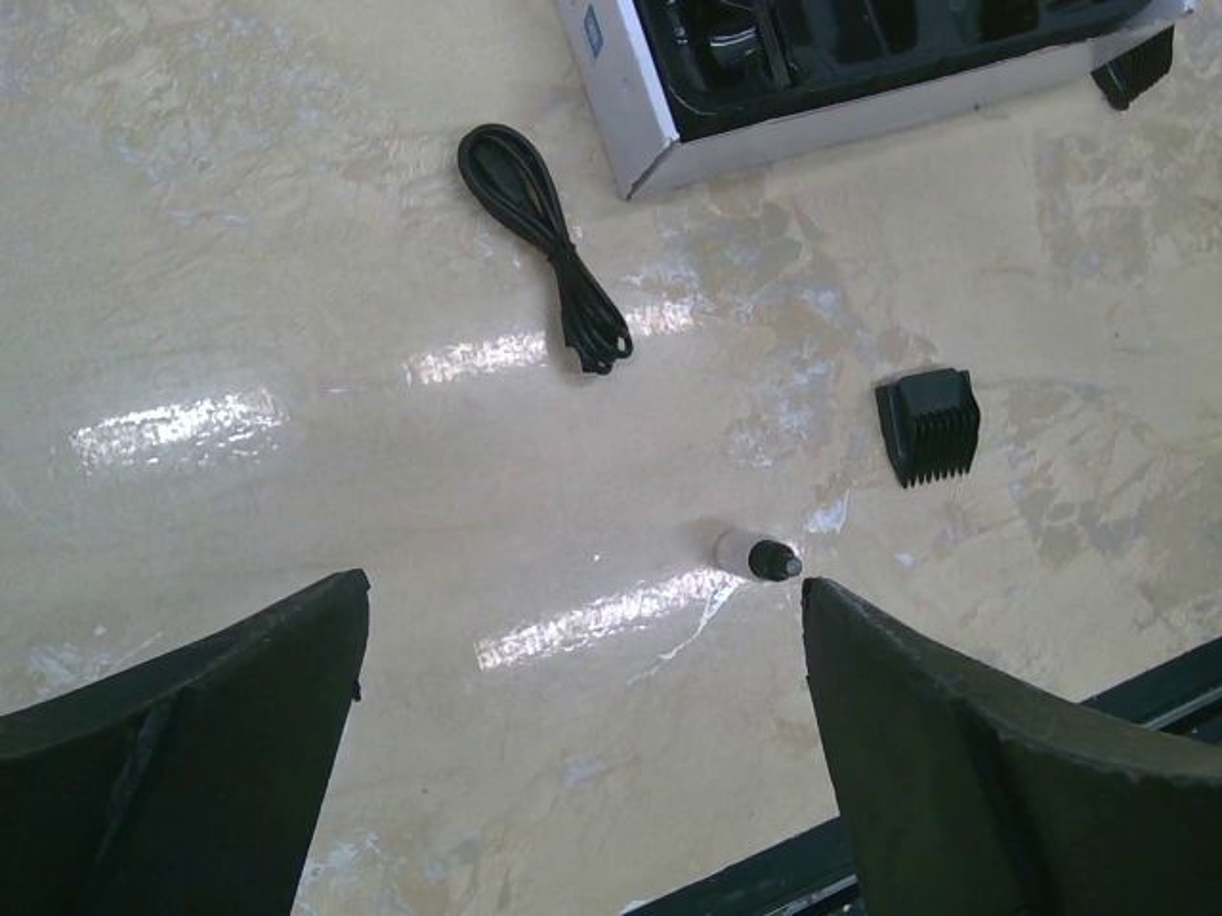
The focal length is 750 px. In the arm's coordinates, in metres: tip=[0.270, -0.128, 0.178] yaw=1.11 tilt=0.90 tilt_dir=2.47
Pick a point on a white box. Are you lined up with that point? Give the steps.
White box: at (652, 161)
Going straight down, the gripper lands at: (496, 534)
Gap right in the picture ≈ 0.054 m
Gap up in the picture ≈ 0.144 m
Picture right, in the arm's axes = (cos(yaw), sin(yaw)) = (cos(1.11), sin(1.11)) = (0.445, 0.896)
Picture up, in the arm's axes = (-sin(yaw), cos(yaw)) = (-0.896, 0.445)
Move = gap right · picture right + gap up · picture up = 0.054 · (0.445, 0.896) + 0.144 · (-0.896, 0.445) = (-0.105, 0.112) m
New position = tip + move = (0.270, -0.128) + (-0.105, 0.112) = (0.165, -0.016) m
Length of the move = √((-0.105)² + 0.112²) = 0.154 m
Lined up (within 0.02 m)? 0.154 ≥ 0.02, so no
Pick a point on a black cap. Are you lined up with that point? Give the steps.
Black cap: at (770, 558)
Going straight down, the gripper lands at: (496, 534)
Gap right in the picture ≈ 0.105 m
Gap up in the picture ≈ -0.009 m
Picture right, in the arm's axes = (cos(yaw), sin(yaw)) = (cos(1.11), sin(1.11)) = (0.445, 0.896)
Picture up, in the arm's axes = (-sin(yaw), cos(yaw)) = (-0.896, 0.445)
Move = gap right · picture right + gap up · picture up = 0.105 · (0.445, 0.896) + (-0.009) · (-0.896, 0.445) = (0.055, 0.090) m
New position = tip + move = (0.270, -0.128) + (0.055, 0.090) = (0.325, -0.038) m
Length of the move = √(0.055² + 0.090²) = 0.105 m
Lined up (within 0.02 m)? 0.105 ≥ 0.02, so no
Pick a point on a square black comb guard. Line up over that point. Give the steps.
Square black comb guard: at (927, 409)
Going straight down, the gripper lands at: (496, 534)
Gap right in the picture ≈ 0.201 m
Gap up in the picture ≈ 0.056 m
Picture right, in the arm's axes = (cos(yaw), sin(yaw)) = (cos(1.11), sin(1.11)) = (0.445, 0.896)
Picture up, in the arm's axes = (-sin(yaw), cos(yaw)) = (-0.896, 0.445)
Move = gap right · picture right + gap up · picture up = 0.201 · (0.445, 0.896) + 0.056 · (-0.896, 0.445) = (0.039, 0.205) m
New position = tip + move = (0.270, -0.128) + (0.039, 0.205) = (0.309, 0.077) m
Length of the move = √(0.039² + 0.205²) = 0.209 m
Lined up before moving (within 0.02 m)? 0.209 ≥ 0.02, so no
